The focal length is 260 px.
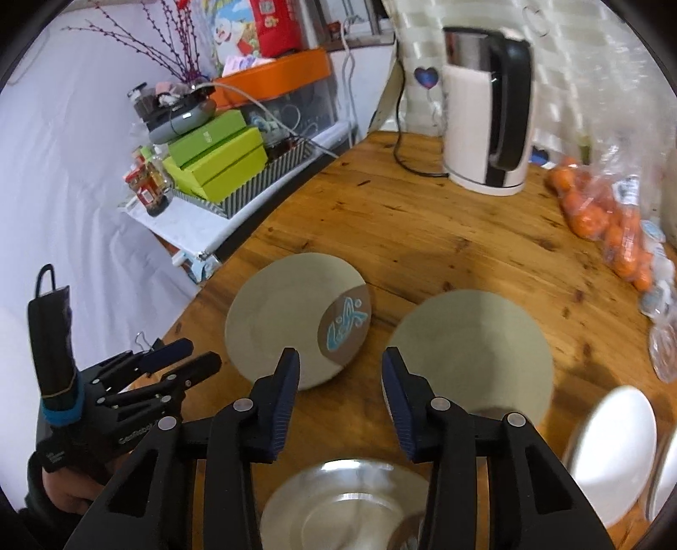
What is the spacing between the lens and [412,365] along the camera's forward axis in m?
0.198

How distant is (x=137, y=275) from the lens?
2.783 feet

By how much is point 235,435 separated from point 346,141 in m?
0.651

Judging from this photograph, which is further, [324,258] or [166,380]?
[324,258]

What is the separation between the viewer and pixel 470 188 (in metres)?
0.321

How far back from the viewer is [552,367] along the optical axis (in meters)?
0.154

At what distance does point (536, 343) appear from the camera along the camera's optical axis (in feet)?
0.563

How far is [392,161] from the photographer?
406 mm

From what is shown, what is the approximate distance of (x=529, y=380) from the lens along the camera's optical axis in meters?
0.160

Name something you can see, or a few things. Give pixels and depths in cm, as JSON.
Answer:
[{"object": "steel bowl", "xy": [343, 504], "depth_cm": 14.9}]

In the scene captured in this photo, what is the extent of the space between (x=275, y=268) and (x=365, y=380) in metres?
0.156

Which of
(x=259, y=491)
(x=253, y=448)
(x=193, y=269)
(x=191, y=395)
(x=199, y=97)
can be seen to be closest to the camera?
(x=253, y=448)

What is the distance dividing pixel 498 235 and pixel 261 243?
0.310 m

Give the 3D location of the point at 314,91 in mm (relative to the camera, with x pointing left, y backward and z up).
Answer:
(55, -473, 452)

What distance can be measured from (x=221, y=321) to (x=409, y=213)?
268 millimetres

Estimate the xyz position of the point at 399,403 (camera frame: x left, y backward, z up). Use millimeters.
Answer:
(-21, -84, -41)

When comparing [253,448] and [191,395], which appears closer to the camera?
[253,448]

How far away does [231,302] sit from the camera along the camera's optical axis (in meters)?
0.296
